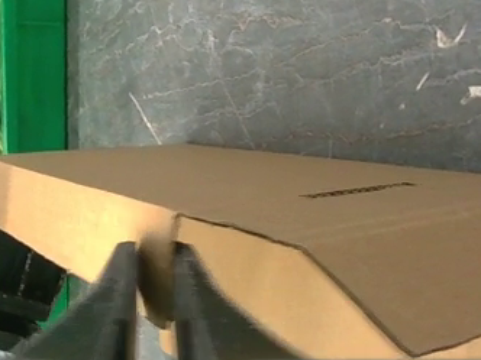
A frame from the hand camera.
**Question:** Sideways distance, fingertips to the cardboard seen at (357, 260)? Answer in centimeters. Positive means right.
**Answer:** +4

